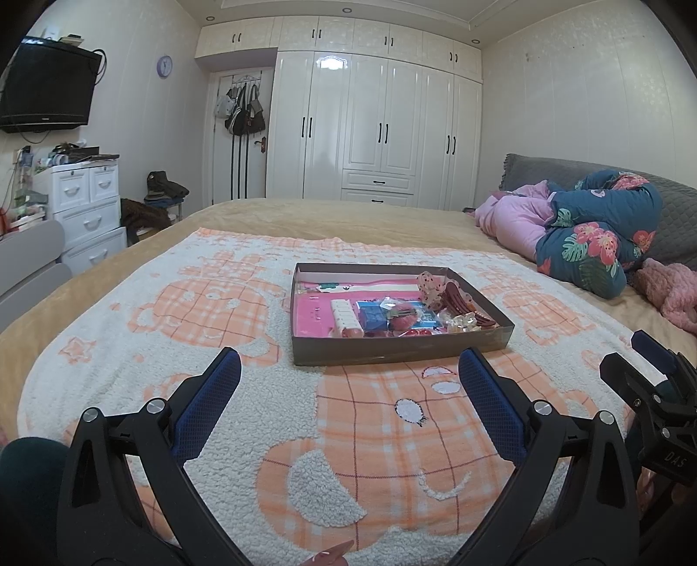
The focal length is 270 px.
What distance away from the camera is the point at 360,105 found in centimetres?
238.3

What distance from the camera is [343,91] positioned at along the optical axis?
2.303 m

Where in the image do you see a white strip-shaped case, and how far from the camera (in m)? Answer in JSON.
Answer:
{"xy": [345, 314], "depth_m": 0.323}

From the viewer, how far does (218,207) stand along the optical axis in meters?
1.261

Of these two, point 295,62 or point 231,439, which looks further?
point 295,62

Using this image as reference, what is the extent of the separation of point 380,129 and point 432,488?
2.924m

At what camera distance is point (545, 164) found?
4.968 ft

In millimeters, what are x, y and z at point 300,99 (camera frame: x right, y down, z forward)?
(-485, -1833, 2299)

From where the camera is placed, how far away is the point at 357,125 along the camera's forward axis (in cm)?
247.0

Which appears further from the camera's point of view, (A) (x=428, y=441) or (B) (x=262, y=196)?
(B) (x=262, y=196)

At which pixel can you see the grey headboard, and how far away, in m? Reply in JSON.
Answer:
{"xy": [566, 173], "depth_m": 1.280}

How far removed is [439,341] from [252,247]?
51.9 cm

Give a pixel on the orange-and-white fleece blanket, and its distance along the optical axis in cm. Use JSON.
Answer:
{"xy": [244, 331], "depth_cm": 32.7}

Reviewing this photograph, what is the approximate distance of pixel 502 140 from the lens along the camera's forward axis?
7.216ft

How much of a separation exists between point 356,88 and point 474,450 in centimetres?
300.2

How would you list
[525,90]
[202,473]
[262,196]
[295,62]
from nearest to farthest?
[202,473]
[525,90]
[295,62]
[262,196]

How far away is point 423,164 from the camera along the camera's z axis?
2.674 meters

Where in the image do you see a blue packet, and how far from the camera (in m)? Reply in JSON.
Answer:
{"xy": [373, 317], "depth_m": 0.346}

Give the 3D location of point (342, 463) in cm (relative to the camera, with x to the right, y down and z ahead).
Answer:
(-0.4, 14.3, 17.1)

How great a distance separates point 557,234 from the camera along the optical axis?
0.685 meters

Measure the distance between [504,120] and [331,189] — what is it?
2034 mm
